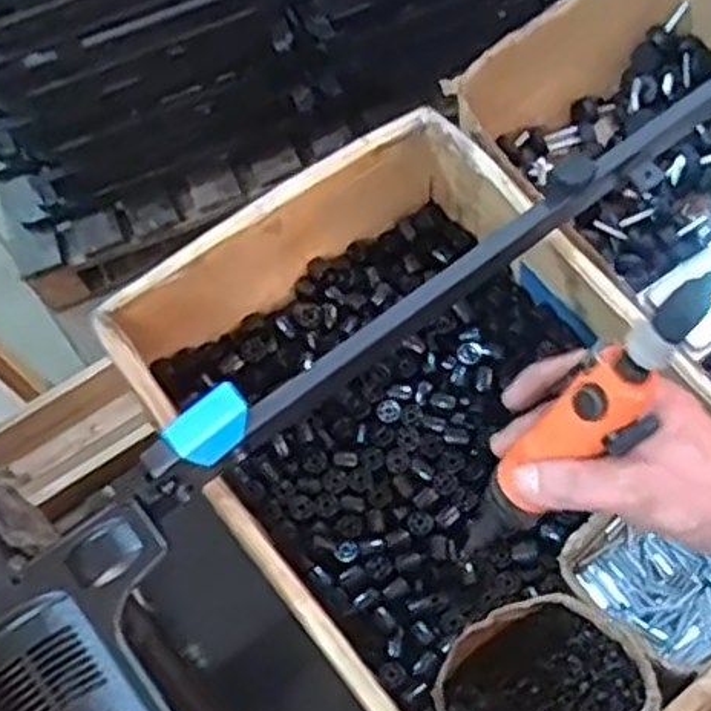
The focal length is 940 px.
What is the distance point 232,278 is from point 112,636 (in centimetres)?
33.5

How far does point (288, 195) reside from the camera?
810 mm

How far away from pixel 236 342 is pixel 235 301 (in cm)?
3.7

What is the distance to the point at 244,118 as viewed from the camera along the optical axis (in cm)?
169.7

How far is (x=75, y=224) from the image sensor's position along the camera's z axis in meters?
1.75

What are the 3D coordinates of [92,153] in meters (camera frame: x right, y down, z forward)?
(-0.440, -0.338, 1.716)

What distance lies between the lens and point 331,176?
0.82 meters

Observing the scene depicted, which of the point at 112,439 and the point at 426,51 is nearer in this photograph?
the point at 112,439

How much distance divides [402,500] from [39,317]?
1.38 metres

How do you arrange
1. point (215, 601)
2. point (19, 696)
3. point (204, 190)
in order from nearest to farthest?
point (19, 696) → point (215, 601) → point (204, 190)

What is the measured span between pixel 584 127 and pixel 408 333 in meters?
0.32

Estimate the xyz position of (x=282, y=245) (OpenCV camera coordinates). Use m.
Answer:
(-0.059, -0.092, 0.829)

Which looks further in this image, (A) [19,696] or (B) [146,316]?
(B) [146,316]

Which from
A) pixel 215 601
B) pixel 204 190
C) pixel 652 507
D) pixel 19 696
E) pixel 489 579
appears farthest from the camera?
pixel 204 190

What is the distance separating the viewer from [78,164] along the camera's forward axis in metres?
1.71

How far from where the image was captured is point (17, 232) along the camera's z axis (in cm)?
180.8

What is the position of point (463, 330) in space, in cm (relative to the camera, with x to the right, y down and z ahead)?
(10.1, -2.2, 86.0)

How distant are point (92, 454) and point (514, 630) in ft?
1.58

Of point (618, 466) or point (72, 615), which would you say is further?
point (72, 615)

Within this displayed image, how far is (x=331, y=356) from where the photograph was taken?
33.52 inches

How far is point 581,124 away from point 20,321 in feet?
4.50

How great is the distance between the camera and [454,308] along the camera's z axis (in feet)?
2.83

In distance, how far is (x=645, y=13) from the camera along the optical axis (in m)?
0.99
